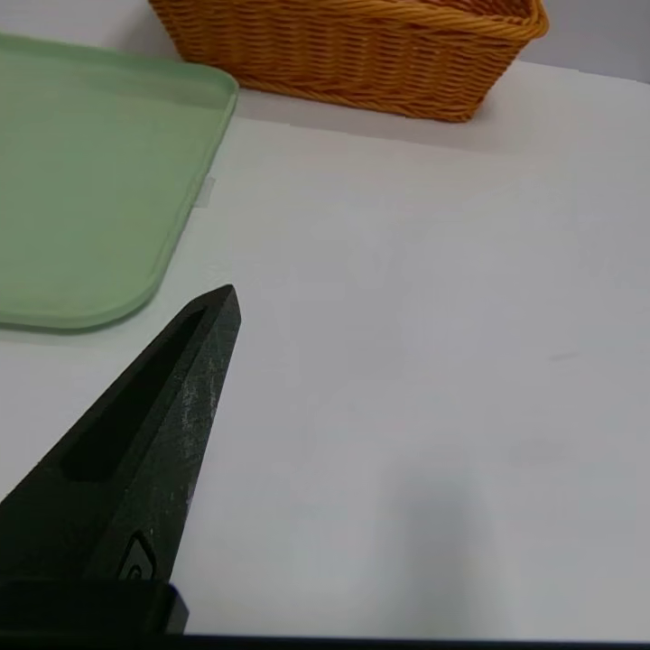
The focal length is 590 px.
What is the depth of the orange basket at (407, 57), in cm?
43.2
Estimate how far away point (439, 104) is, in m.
0.445
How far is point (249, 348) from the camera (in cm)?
26.8
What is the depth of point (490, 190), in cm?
40.2
